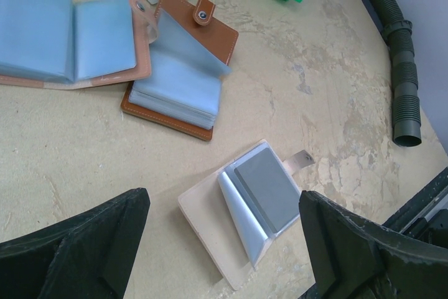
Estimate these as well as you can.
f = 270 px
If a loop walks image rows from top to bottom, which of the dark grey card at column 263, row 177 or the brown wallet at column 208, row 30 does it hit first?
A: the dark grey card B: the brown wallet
B

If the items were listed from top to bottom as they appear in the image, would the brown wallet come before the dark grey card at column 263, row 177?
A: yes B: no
A

